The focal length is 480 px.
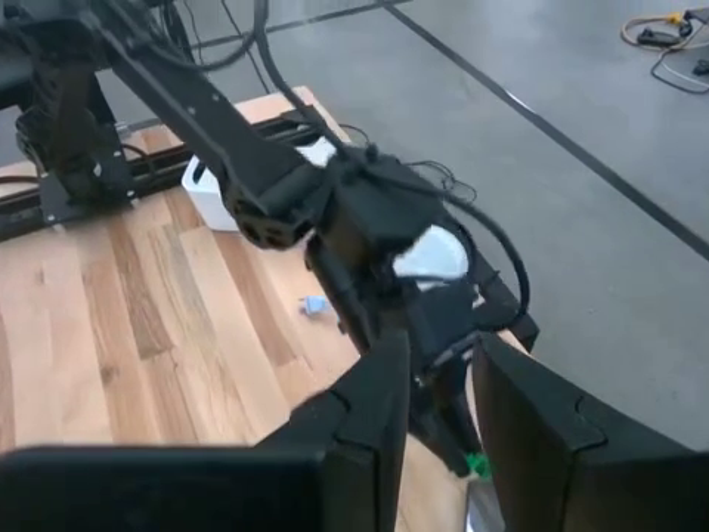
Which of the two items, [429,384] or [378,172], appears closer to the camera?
[378,172]

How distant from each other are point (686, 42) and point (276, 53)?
8.333ft

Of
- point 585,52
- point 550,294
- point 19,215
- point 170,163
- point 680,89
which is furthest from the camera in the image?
point 585,52

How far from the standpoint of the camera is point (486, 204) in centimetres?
199.9

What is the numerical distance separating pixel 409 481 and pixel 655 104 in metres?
2.722

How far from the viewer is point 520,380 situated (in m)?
0.077

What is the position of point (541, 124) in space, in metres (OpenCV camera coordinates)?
(0.944, -0.711, 2.351)

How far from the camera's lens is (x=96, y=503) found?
39 mm

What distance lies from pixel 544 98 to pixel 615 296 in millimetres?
1325

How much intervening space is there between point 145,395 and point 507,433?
1.808ft

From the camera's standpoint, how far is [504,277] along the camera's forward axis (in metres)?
1.739

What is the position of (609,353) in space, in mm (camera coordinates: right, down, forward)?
(837, 288, 1507)

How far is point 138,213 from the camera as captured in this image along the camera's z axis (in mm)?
746

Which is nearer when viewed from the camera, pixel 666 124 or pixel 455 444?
pixel 455 444

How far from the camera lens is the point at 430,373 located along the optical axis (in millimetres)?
342

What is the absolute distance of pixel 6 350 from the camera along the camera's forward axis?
602 millimetres

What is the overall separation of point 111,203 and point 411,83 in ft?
7.297

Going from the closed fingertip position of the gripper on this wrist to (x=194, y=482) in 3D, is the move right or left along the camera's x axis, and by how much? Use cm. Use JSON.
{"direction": "left", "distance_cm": 3.2}

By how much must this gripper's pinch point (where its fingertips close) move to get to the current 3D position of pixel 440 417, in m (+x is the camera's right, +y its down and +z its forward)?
(0.044, 0.092, 0.239)

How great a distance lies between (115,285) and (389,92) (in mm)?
2223

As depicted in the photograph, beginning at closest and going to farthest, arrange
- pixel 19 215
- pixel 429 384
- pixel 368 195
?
pixel 368 195 → pixel 429 384 → pixel 19 215

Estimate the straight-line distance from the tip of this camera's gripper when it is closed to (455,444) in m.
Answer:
0.267

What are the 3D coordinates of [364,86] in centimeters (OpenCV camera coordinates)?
(5.9, -98.5, 265.1)

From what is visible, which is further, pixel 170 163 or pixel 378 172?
pixel 170 163

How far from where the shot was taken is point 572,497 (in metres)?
0.057

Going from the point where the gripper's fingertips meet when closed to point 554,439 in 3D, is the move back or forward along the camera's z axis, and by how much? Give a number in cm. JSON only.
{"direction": "back", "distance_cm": 4.6}

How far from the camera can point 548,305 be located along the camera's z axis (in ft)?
5.399
